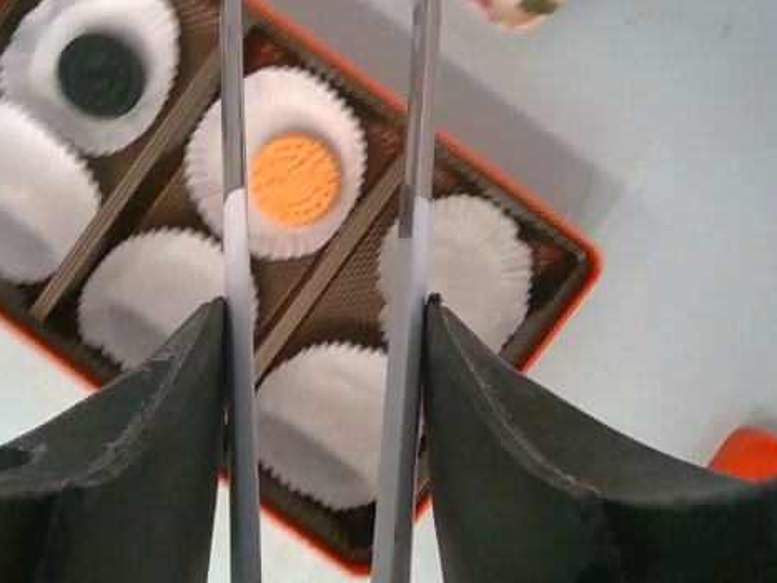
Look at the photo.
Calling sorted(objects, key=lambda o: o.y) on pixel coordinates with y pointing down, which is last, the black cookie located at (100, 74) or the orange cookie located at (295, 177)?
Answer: the orange cookie
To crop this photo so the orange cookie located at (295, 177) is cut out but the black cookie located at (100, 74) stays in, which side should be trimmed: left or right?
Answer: right
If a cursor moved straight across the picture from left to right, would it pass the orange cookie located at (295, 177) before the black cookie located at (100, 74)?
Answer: no
